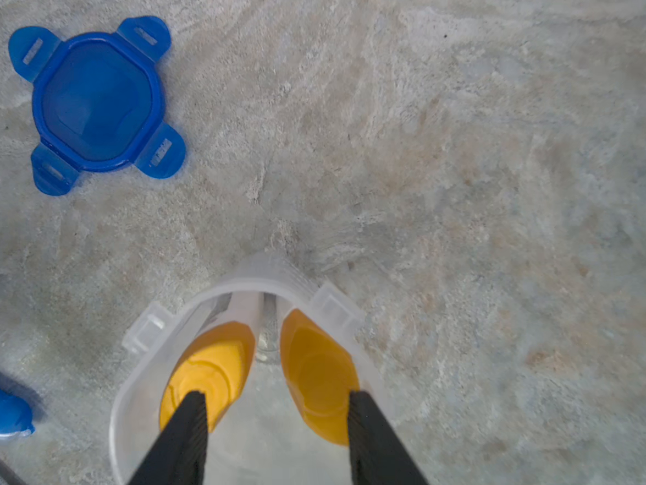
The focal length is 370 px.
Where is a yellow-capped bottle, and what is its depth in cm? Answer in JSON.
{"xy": [214, 363], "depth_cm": 12.4}
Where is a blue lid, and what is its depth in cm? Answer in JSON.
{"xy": [104, 129], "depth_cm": 24.5}
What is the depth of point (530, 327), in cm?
25.0
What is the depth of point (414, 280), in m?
0.250
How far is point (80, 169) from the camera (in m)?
0.247
